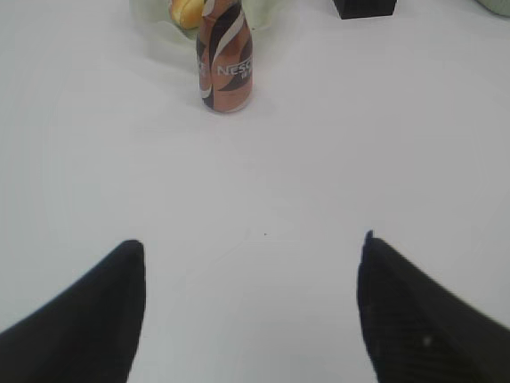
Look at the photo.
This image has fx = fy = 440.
wrist-cam end effector alignment to the coffee near (x=223, y=40) = 22 millimetres to the left and 25 millimetres up
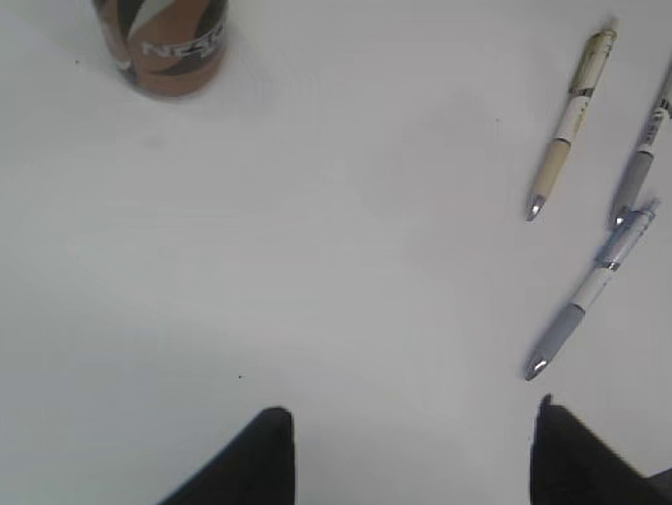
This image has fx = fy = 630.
wrist-cam end effector alignment to the coffee bottle = 106 millimetres to the left and 71 millimetres up
